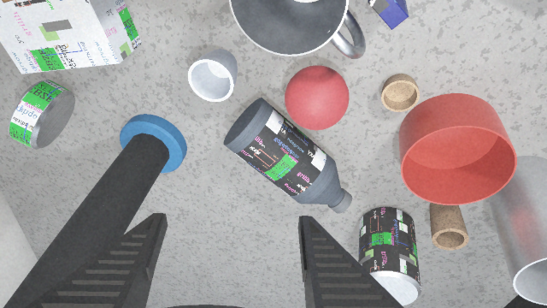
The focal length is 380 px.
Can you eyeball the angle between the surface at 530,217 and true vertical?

1 deg

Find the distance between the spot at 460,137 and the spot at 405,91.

0.088 meters

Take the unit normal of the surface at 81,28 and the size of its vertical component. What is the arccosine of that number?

0 deg

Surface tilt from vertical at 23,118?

58 deg

